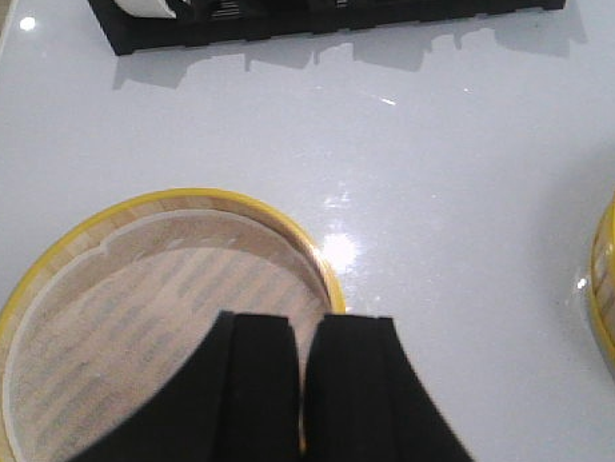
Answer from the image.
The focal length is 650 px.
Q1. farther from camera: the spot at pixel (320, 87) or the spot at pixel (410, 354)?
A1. the spot at pixel (320, 87)

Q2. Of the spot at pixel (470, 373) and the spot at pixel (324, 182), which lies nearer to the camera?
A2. the spot at pixel (470, 373)

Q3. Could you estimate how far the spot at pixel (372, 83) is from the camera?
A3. approximately 551 mm

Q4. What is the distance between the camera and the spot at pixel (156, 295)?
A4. approximately 450 mm

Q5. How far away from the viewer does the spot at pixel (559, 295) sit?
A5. approximately 435 mm

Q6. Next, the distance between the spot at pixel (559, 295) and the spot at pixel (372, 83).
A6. approximately 232 mm

